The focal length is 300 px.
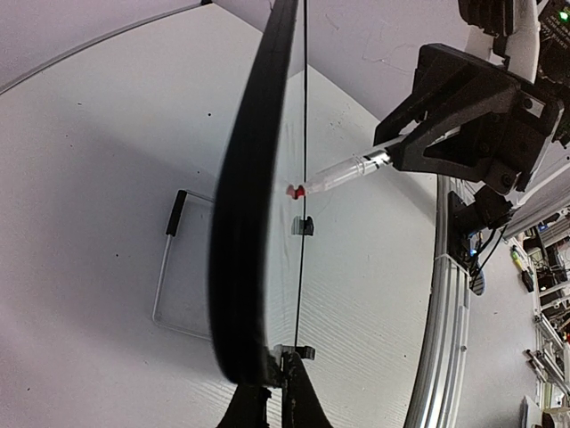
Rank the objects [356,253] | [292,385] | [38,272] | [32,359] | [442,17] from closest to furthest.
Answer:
[292,385]
[32,359]
[38,272]
[356,253]
[442,17]

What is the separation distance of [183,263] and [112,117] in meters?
0.217

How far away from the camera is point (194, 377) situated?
252 millimetres

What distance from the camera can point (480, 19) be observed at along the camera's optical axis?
0.113m

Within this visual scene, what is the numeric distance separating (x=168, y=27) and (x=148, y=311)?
516 millimetres

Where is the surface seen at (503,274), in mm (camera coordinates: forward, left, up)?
(641, -603, -175)

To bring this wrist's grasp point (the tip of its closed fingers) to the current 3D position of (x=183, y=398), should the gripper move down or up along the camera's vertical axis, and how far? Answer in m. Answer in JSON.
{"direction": "down", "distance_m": 0.126}

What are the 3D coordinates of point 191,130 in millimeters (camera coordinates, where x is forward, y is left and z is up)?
(396, 117, 107)

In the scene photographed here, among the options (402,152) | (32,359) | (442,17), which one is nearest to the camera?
(402,152)

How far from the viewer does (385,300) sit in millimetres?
408

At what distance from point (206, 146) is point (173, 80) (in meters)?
0.139

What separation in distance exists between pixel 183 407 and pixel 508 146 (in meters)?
0.329

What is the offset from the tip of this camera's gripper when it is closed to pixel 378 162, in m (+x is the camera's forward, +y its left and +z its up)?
(0.034, -0.044, 0.072)

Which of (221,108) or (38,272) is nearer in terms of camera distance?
(38,272)

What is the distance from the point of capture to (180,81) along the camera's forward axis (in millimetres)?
434

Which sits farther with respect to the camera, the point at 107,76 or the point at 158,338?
the point at 107,76

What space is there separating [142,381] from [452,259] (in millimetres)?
552

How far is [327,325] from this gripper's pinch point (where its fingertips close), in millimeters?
275

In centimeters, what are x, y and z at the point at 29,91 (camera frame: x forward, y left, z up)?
(29.8, 34.0, 16.1)

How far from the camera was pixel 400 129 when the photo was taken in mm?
140

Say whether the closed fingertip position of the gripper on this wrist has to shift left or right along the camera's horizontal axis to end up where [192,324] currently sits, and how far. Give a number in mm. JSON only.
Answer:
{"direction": "left", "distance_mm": 84}

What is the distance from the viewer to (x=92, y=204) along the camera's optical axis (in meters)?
0.284

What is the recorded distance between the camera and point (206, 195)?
35.8 centimetres

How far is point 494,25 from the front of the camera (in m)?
0.109

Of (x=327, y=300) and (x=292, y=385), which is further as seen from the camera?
(x=327, y=300)

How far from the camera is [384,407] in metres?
0.319

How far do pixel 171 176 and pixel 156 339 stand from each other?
187 millimetres
